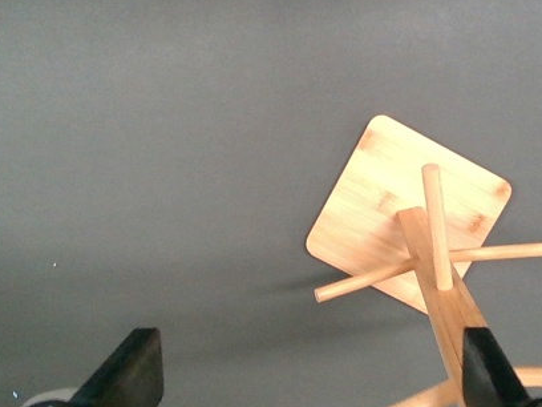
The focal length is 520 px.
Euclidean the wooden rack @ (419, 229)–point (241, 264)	207mm
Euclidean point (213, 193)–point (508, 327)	343mm
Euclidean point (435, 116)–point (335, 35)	129mm
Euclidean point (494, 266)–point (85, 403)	480mm
